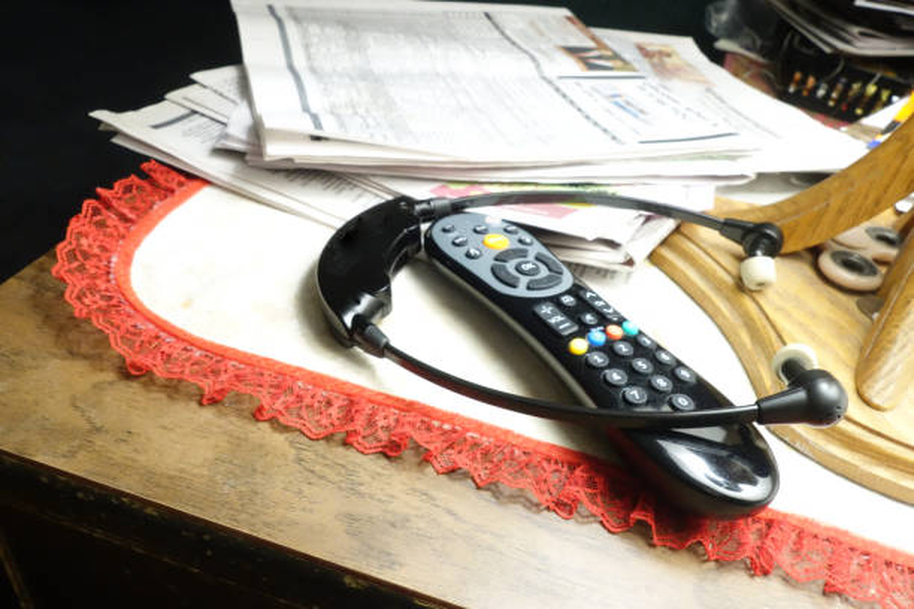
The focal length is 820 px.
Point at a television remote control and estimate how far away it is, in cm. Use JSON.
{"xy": [608, 366], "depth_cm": 33.1}
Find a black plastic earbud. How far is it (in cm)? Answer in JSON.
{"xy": [804, 397], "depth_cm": 29.7}
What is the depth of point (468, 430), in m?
0.33
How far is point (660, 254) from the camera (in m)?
0.44
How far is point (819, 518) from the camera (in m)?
0.32
